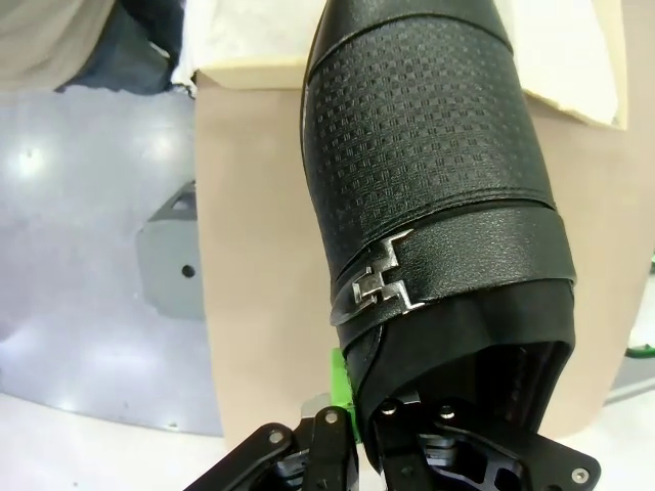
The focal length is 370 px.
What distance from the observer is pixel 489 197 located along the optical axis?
96 mm

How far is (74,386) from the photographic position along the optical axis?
4.577 ft

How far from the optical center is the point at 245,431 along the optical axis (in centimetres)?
42.9

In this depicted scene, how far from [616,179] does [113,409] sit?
1926 millimetres

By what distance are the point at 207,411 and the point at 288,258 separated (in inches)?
52.63

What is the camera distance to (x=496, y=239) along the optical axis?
93 mm

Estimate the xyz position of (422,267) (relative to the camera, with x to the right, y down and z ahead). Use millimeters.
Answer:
(23, 0, 97)

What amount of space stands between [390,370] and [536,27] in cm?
27.9

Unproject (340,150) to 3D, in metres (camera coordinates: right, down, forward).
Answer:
(0.002, -0.036, 0.113)

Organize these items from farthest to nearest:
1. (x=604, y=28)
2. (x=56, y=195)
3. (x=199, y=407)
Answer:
(x=199, y=407) → (x=56, y=195) → (x=604, y=28)

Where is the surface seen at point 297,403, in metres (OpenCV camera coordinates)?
(-0.045, 0.164, 0.417)

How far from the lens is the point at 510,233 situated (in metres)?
0.09

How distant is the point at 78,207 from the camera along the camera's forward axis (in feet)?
3.76

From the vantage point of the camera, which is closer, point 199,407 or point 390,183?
point 390,183

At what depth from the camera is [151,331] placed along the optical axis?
1317 millimetres

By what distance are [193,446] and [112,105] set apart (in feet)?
4.79

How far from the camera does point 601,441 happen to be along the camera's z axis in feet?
3.54

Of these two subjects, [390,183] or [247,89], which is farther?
[247,89]

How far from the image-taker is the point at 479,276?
0.300 feet

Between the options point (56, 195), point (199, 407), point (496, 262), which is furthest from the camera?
point (199, 407)

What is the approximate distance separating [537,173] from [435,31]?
57 mm

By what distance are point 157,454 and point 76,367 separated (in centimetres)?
56.9
